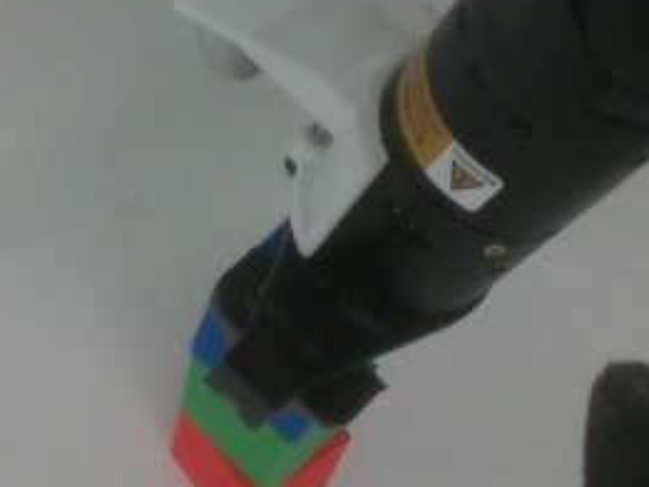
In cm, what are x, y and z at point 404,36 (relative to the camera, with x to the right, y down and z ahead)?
(2.1, -5.4, 29.4)

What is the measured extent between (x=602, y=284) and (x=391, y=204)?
337 mm

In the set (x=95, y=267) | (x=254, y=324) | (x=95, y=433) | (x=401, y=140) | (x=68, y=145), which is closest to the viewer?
(x=401, y=140)

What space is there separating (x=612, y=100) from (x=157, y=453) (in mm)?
322

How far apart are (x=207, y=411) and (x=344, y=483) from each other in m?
0.098

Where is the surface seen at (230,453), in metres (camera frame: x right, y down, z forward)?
(-0.036, 0.081, 0.435)

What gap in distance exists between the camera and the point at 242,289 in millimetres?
365

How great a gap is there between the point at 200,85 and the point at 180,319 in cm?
15.5

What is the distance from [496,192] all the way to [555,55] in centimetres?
4.2

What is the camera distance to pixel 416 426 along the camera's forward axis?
0.525 metres

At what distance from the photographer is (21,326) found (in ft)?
1.707

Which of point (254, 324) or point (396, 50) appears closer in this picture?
point (396, 50)

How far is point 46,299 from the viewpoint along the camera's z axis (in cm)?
53.2

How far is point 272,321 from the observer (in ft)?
1.075

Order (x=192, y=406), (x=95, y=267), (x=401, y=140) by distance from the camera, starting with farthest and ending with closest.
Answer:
(x=95, y=267), (x=192, y=406), (x=401, y=140)

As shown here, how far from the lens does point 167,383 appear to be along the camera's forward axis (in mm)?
516

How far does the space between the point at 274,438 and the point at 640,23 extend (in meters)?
0.239

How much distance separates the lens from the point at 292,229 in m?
0.323

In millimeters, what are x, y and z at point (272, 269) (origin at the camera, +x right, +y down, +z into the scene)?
(-15, 8, 330)

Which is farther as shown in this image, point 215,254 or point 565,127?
point 215,254

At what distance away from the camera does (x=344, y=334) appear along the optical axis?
1.033ft

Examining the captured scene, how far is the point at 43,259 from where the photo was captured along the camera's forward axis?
1.784 ft

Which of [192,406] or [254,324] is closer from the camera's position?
[254,324]
